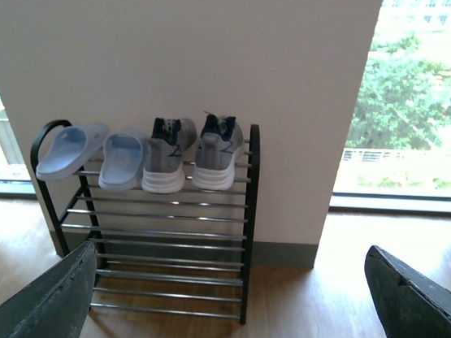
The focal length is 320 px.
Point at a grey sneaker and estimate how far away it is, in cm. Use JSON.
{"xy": [175, 136], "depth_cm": 63.1}
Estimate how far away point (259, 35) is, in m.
0.62
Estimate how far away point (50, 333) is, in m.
0.07
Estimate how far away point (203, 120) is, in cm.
72.2
